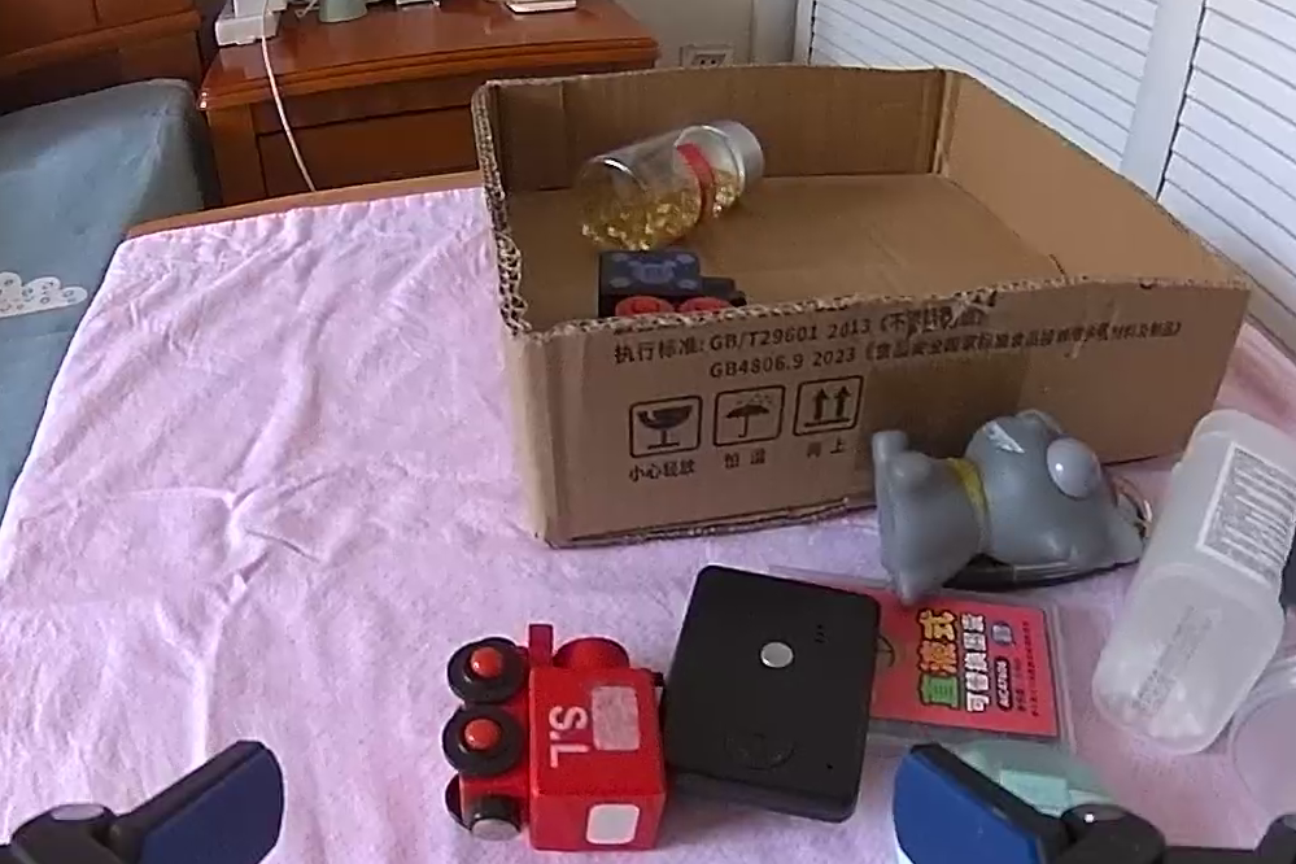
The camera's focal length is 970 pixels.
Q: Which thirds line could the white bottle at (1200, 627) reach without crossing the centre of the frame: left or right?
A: right
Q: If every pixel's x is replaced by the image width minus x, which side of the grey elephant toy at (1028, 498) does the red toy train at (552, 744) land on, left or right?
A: right
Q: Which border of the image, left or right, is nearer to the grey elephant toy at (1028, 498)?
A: right
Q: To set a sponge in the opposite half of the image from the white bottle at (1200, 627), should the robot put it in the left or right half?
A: left
